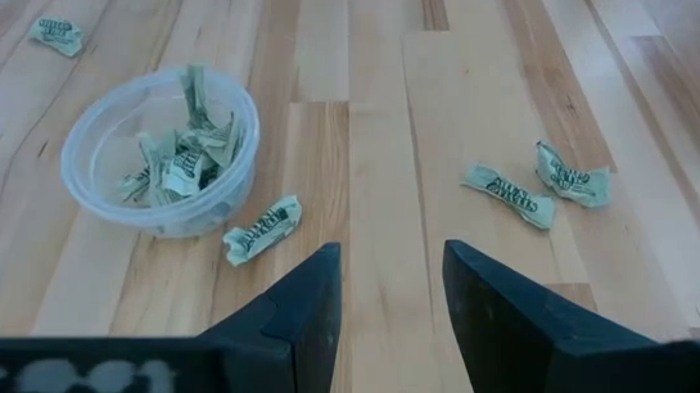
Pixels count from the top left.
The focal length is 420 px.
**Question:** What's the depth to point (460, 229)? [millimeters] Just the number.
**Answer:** 253

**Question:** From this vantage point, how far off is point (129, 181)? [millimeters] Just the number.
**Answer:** 255

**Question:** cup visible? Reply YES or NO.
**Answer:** YES.

